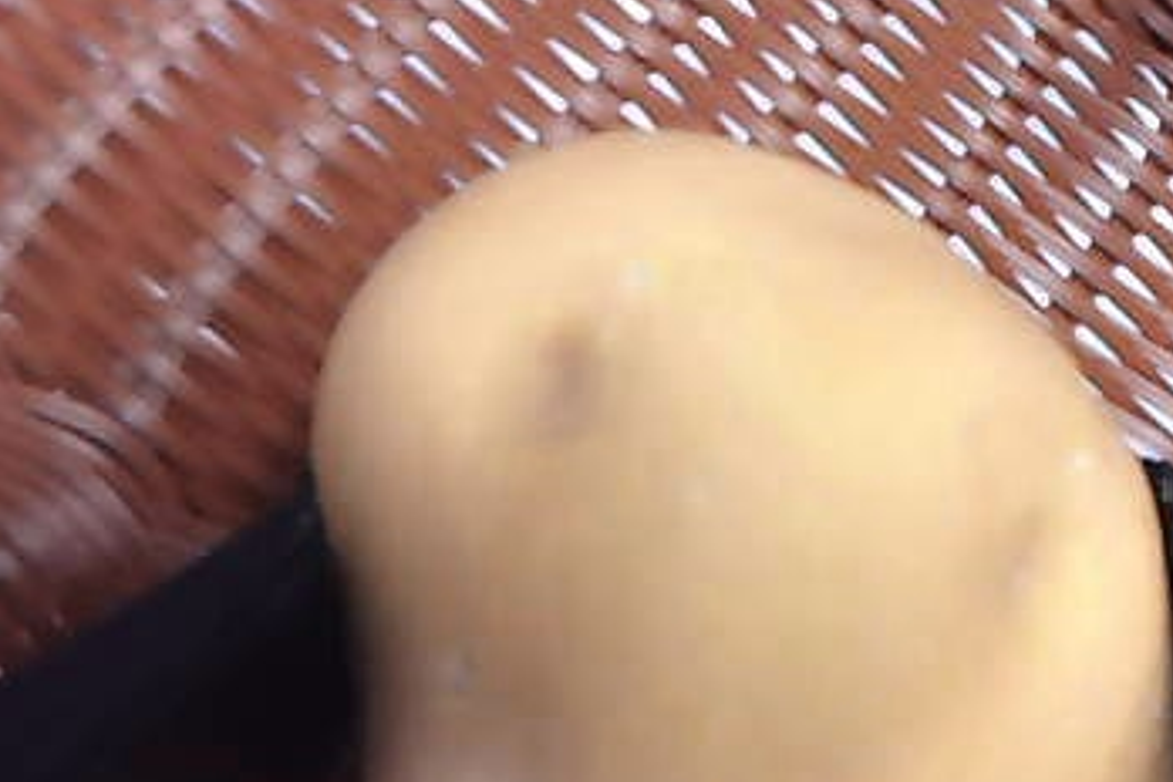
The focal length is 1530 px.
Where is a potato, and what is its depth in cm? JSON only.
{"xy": [743, 527], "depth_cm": 9.7}
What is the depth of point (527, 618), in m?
0.099
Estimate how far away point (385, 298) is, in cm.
11.5
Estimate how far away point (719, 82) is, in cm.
19.7
